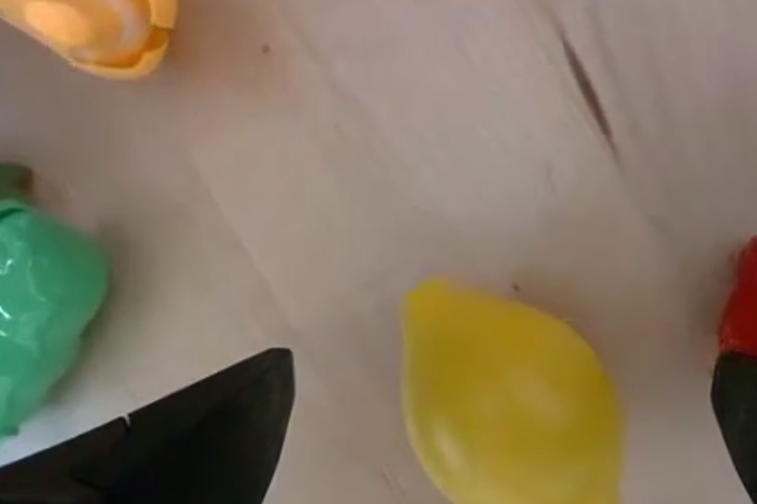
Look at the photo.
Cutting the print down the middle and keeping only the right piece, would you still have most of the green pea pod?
no
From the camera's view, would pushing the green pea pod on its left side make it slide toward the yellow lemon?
yes
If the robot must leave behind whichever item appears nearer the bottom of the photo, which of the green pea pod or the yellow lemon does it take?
the green pea pod
